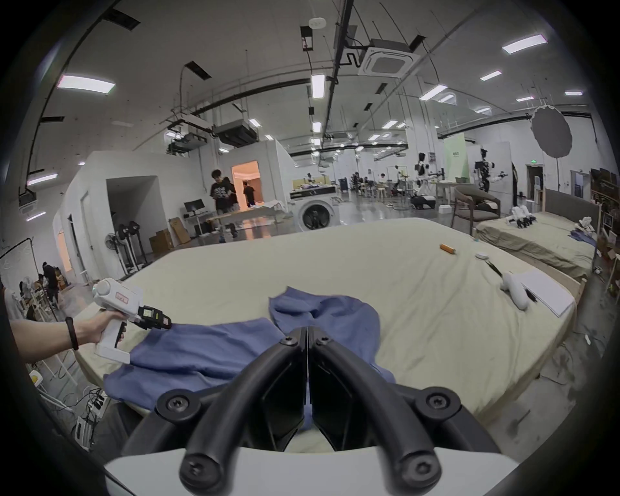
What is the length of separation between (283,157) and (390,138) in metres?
5.337

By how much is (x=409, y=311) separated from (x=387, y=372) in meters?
0.171

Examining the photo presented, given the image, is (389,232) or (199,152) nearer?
(389,232)

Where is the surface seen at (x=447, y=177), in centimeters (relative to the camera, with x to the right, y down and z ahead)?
(419.6, -217.6, 431.5)

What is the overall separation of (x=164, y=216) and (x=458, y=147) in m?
8.872

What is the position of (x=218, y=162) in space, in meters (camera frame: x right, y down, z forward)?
(-3.661, -3.400, 6.191)

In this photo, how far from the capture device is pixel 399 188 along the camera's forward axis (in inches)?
296.84

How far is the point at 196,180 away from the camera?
5929 mm

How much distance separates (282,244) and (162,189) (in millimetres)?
5774

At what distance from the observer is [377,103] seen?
731.3 cm

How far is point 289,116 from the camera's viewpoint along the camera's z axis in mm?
7599

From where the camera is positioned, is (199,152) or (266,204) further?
(199,152)

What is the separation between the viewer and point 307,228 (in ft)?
7.834

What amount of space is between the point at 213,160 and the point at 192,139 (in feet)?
4.077

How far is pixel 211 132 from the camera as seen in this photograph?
495.2 centimetres

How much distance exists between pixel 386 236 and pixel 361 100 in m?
10.053

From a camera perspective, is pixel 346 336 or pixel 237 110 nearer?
pixel 346 336

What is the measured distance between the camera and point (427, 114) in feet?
16.351

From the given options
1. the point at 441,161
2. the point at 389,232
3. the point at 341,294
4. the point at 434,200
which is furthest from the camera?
the point at 441,161

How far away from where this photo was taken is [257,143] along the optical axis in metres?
6.364

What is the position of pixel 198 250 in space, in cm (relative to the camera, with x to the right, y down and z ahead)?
(-84.8, 1.4, 122.2)

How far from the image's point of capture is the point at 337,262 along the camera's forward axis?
0.676m

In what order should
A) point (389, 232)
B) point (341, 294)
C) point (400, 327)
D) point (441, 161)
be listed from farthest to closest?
point (441, 161) → point (389, 232) → point (341, 294) → point (400, 327)
